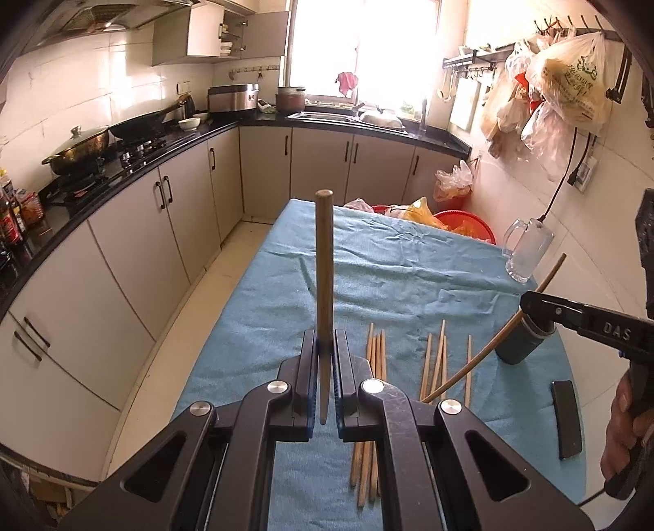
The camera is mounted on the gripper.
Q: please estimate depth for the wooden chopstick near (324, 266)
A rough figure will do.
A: 0.10 meters
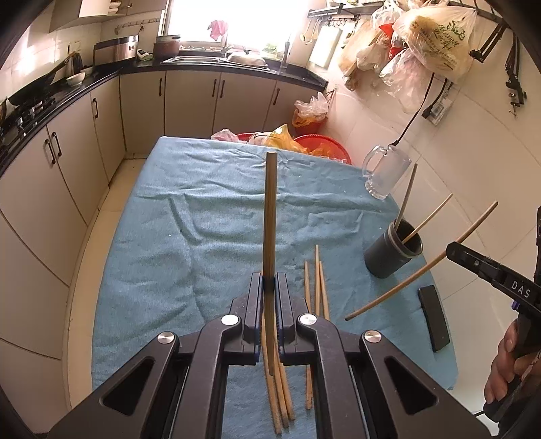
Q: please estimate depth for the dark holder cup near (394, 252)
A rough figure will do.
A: 0.31 meters
